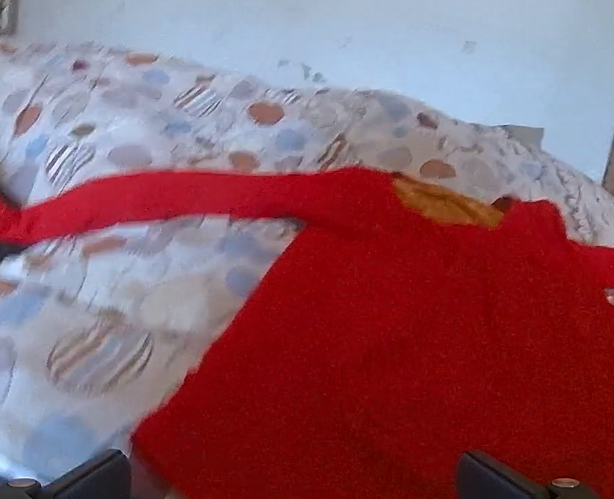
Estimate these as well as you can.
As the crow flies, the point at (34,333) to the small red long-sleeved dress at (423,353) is 30 cm.
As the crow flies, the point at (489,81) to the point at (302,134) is 110 cm.
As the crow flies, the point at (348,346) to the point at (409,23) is 152 cm.
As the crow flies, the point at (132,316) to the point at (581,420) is 35 cm.
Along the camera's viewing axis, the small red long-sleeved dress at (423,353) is 35 cm out.
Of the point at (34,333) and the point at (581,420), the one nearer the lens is the point at (581,420).
